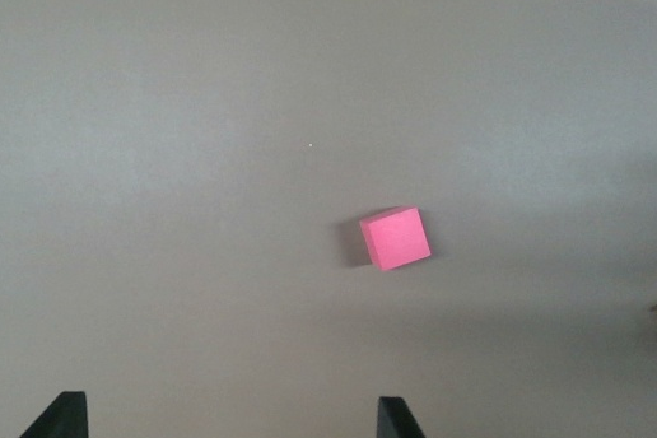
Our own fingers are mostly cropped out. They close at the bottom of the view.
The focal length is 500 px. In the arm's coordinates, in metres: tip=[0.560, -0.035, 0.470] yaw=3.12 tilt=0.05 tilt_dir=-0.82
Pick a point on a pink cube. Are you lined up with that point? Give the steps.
Pink cube: pixel (396, 238)
Spot straight below the gripper: (270, 268)
Offset right in the picture ≈ 0.148 m
Offset up in the picture ≈ 0.038 m
Picture right, in the arm's axes = (cos(yaw), sin(yaw)) = (cos(3.12), sin(3.12)) = (-1.000, 0.022)
Picture up, in the arm's axes = (-sin(yaw), cos(yaw)) = (-0.022, -1.000)
Move = offset right × picture right + offset up × picture up = 0.148 × (-1.000, 0.022) + 0.038 × (-0.022, -1.000) = (-0.149, -0.035) m
New position = tip + move = (0.560, -0.035) + (-0.149, -0.035) = (0.411, -0.070) m
Distance to move = √((-0.149)² + (-0.035)²) = 0.153 m
Lined up (within 0.02 m)? 0.153 ≥ 0.02, so no
